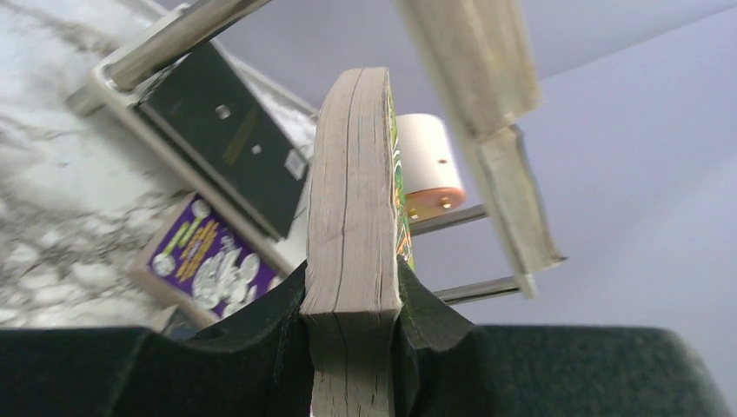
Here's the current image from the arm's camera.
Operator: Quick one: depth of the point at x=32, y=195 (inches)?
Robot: Roughly 12.8 inches
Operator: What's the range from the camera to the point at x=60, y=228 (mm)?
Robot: Roughly 337 millimetres
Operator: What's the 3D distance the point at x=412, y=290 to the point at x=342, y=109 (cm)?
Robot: Roughly 7.3 centimetres
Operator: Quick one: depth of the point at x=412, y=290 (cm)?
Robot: Roughly 10.2 centimetres
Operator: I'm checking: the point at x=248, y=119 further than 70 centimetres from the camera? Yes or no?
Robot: No
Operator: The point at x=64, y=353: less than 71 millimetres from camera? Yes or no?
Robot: Yes
